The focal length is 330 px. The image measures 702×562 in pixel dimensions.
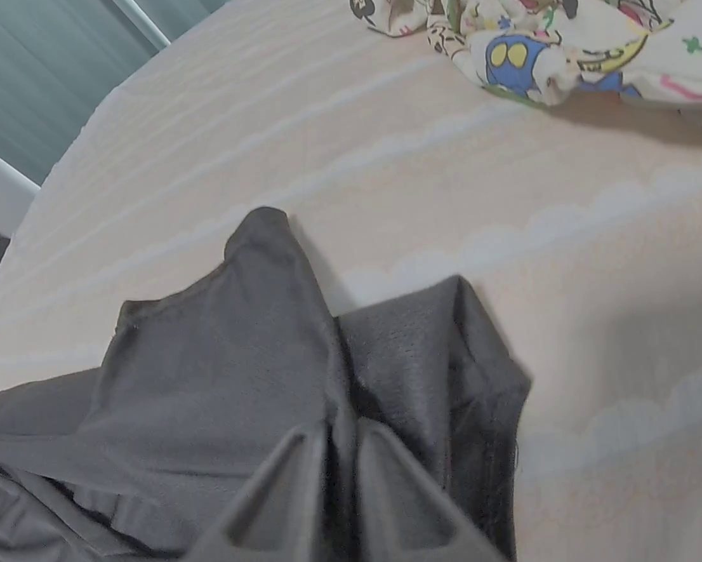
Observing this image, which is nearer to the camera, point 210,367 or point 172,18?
point 210,367

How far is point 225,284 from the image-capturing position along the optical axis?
189 mm

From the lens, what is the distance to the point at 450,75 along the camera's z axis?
17.8cm

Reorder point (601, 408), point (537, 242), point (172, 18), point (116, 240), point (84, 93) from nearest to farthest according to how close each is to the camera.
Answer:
point (601, 408) → point (537, 242) → point (116, 240) → point (172, 18) → point (84, 93)

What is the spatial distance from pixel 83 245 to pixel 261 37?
0.372 m

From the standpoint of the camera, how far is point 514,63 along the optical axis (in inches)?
4.89

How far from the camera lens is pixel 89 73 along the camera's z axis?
1151 millimetres

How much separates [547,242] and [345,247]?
0.087 metres

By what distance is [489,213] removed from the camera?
0.131m

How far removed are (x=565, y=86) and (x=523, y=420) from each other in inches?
4.96

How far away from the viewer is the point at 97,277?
0.873 ft

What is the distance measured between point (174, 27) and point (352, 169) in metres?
1.549

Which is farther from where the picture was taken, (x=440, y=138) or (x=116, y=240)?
(x=116, y=240)

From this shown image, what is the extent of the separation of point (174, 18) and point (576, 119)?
5.277ft

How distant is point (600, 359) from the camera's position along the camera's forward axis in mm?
92

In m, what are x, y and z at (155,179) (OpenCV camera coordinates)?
(-0.205, -0.104, 0.300)

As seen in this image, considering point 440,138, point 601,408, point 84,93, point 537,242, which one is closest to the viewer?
point 601,408

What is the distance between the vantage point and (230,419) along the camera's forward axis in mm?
149

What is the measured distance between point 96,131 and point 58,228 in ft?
1.516

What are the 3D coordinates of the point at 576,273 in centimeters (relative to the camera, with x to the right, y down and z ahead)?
(8.2, -0.2, 10.7)

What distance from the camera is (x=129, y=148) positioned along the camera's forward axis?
0.412 m

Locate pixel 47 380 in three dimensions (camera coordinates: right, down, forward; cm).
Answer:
(-30.6, 10.9, 25.0)

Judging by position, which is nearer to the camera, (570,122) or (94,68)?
(570,122)
